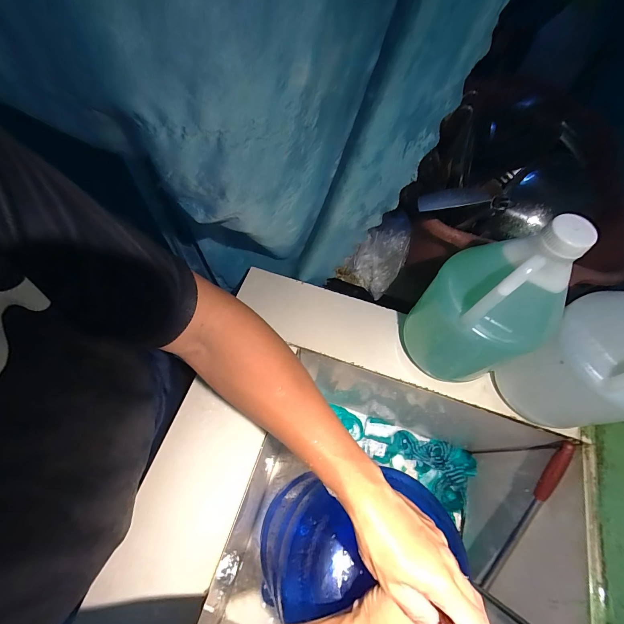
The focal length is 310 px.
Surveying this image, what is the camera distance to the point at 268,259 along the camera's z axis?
0.66 meters

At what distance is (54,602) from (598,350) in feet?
1.93

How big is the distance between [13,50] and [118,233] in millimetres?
139

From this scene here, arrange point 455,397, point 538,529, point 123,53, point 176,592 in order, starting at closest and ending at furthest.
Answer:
point 123,53
point 176,592
point 455,397
point 538,529

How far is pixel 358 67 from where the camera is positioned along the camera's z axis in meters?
0.28

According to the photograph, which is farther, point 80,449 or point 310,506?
point 310,506

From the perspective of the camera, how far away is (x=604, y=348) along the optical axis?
1.166ft

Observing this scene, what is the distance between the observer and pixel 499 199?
0.39 metres

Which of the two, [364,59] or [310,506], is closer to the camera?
[364,59]

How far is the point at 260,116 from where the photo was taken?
247mm

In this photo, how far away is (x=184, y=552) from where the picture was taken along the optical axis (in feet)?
1.37

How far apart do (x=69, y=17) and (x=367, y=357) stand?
488 mm

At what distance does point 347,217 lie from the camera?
1.414 ft

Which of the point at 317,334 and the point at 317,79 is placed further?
the point at 317,334

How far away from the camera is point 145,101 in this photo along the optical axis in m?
0.22

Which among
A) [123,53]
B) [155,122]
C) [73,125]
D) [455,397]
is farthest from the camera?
[455,397]

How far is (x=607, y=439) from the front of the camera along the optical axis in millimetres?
470

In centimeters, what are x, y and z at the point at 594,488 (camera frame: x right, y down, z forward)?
(41.2, 25.8, 45.9)

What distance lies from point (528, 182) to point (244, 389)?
569 mm

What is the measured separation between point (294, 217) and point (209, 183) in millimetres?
141

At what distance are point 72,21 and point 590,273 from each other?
64.0cm

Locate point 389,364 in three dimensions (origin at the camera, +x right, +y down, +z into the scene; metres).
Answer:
(0.130, 0.088, 0.530)

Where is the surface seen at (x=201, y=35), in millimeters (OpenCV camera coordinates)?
(-65, -162, 185)
